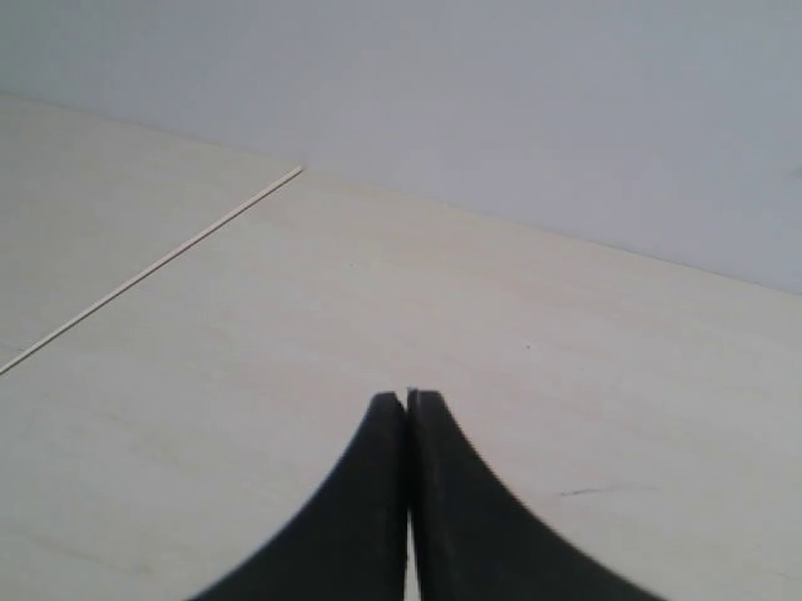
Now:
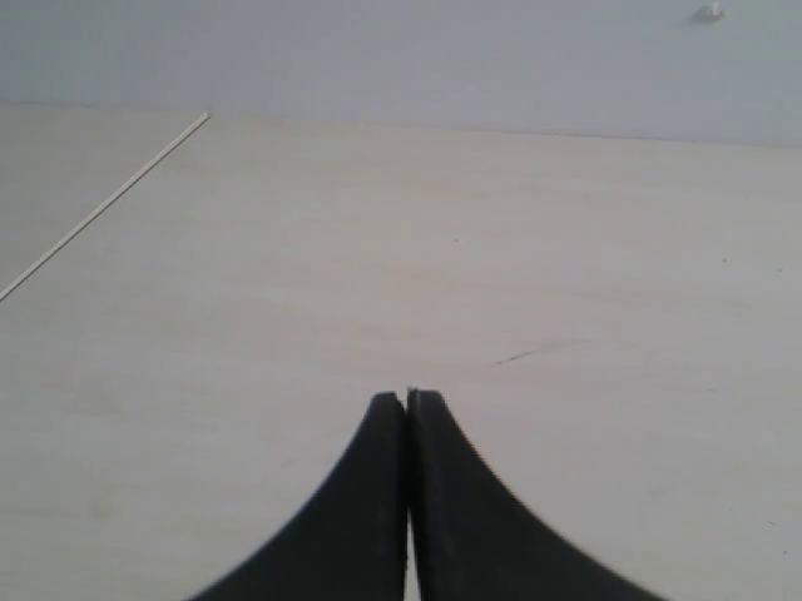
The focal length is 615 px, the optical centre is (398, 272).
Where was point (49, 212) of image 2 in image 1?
[143, 239]
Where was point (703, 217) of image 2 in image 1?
[789, 378]
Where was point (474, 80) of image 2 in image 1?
[569, 190]
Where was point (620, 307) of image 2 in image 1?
[696, 461]
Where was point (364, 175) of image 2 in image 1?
[445, 261]
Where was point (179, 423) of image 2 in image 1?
[233, 489]
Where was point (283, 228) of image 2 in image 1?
[360, 300]
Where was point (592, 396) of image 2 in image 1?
[659, 557]
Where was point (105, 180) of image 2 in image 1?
[200, 218]
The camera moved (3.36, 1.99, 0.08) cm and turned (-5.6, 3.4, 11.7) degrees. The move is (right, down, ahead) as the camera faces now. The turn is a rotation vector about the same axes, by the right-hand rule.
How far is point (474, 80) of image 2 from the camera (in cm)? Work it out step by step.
Match in image 1: (569, 190)
Lens distortion: small
With the camera's turn undone = (569, 190) rotated by (5.6, -3.4, -11.7) degrees = (507, 100)
Parallax in x = 507 − 474 = 33 px
Pixels from centre = 507 − 398 = 109 px
Depth = (focal length × move right − pixels from centre × move ahead) / parallax = (615 × 3.36 − 109 × 0.08) / 33 = (2066.4 − 8.72) / 33 = 2057.68 / 33 = 62.4 cm
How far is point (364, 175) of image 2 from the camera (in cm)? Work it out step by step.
Match in image 1: (445, 261)
Lens distortion: small
With the camera's turn undone = (445, 261) rotated by (5.6, -3.4, -11.7) degrees = (399, 195)
Parallax in x = 399 − 364 = 35 px
Pixels from centre = 399 − 398 = 1 px
Depth = (focal length × move right − pixels from centre × move ahead) / parallax = (615 × 3.36 − 1 × 0.08) / 35 = (2066.4 − 0.08) / 35 = 2066.32 / 35 = 59.0 cm
